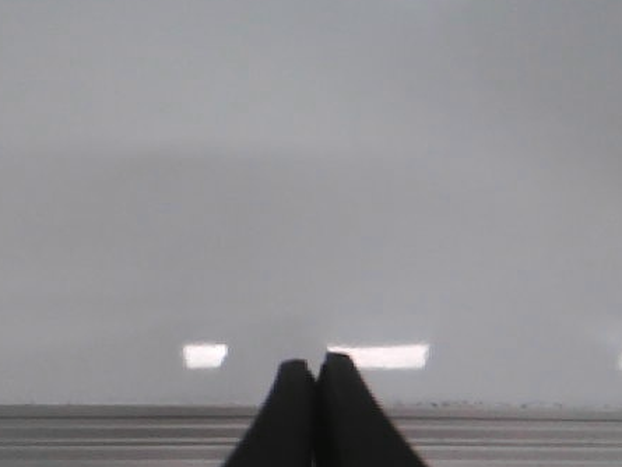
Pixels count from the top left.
Depth of the spot at pixel (513, 160) from the viewer (m)? Roughly is fine. Format: JSON
=> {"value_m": 0.23}
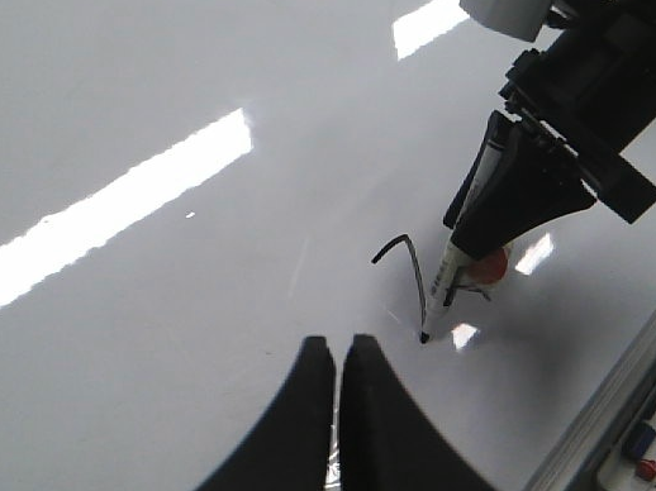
Depth of the spot at pixel (200, 14) from the viewer (m)? Roughly is fine. Format: JSON
=> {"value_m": 0.45}
